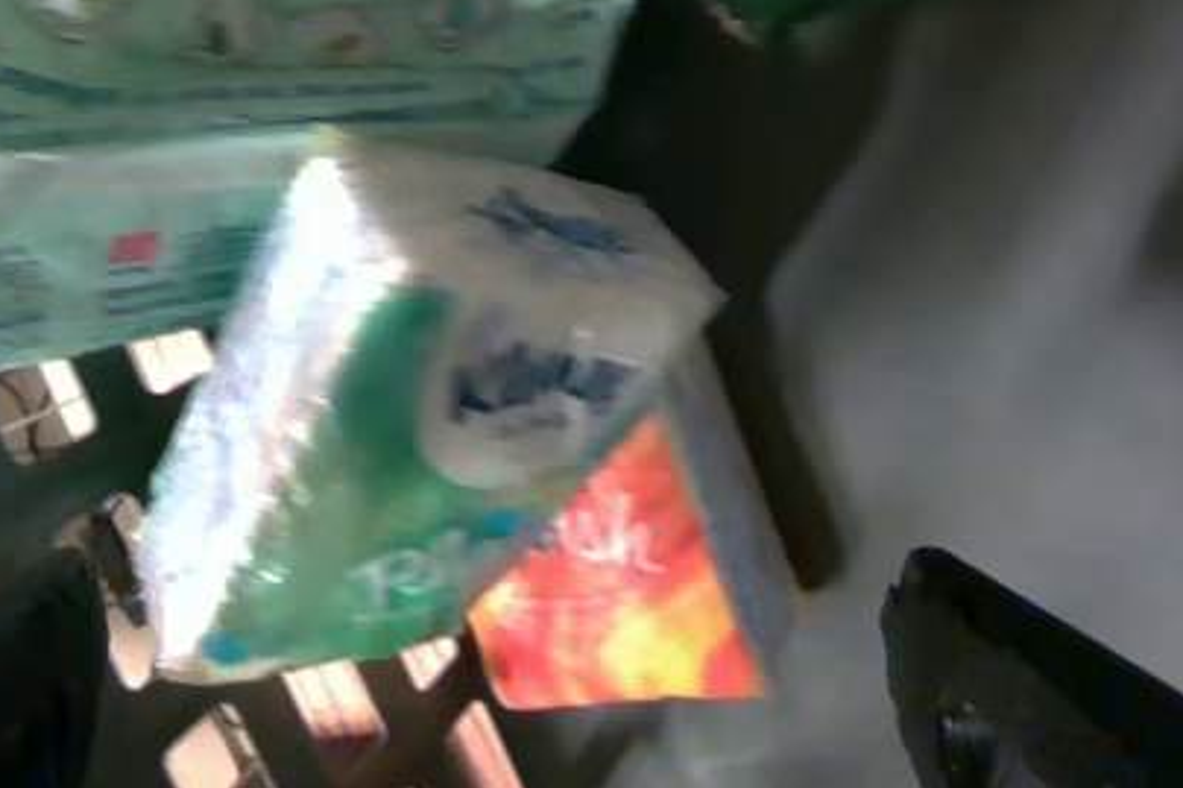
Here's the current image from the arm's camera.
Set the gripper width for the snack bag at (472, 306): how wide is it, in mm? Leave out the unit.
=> 47
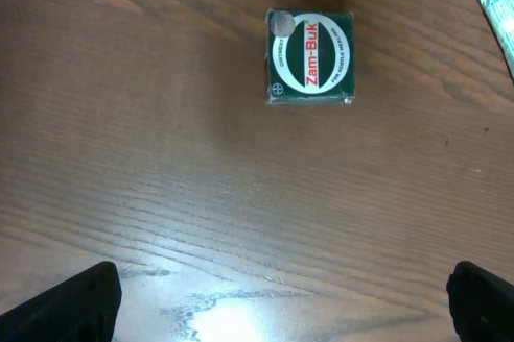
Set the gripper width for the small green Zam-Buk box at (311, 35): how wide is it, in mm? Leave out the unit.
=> 62
